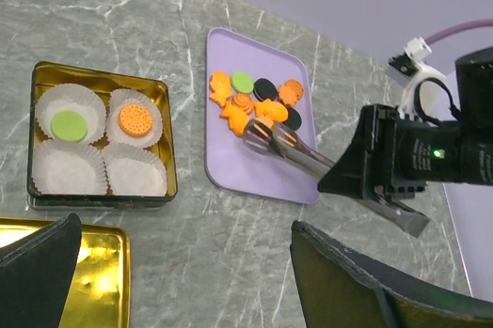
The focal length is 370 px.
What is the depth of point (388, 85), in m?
0.867
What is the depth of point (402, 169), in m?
0.378
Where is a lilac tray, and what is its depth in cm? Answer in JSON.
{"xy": [236, 168], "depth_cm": 57.6}
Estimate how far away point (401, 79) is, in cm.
39.1
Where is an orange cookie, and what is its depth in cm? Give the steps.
Location: (135, 119)
Edge pixels: (123, 108), (148, 133)
Size in the image = √((148 - 123)² + (133 - 108)²) = 35 px
Physical size ≈ 4.9 cm
Depth = focal length × physical size / size in the image = 370 × 4.9 / 35 = 51.8 cm
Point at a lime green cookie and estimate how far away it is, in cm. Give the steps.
Location: (67, 124)
Edge pixels: (51, 125), (87, 125)
Size in the image = 87 - 51 = 36 px
Physical size ≈ 4.3 cm
Depth = focal length × physical size / size in the image = 370 × 4.3 / 36 = 44.2 cm
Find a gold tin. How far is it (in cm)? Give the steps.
Location: (48, 74)
Edge pixels: (102, 71), (102, 207)
Size in the image = 207 - 71 = 136 px
Physical size ≈ 17.5 cm
Depth = focal length × physical size / size in the image = 370 × 17.5 / 136 = 47.6 cm
